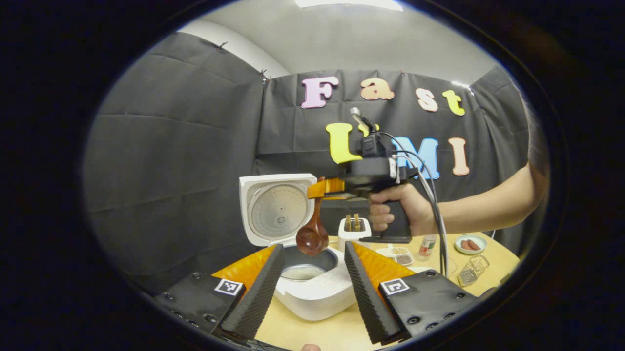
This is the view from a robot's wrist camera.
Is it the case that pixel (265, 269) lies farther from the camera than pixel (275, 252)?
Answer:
No.
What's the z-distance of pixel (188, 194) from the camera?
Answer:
Roughly 24.1 inches.
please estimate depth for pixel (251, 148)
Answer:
Roughly 40.7 inches.
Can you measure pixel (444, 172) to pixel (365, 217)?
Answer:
Roughly 27.1 inches.
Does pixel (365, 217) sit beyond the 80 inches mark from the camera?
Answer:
No.
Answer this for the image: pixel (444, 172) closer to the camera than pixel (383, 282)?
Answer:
No.
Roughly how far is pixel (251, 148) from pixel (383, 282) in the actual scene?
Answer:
Roughly 44.4 inches.
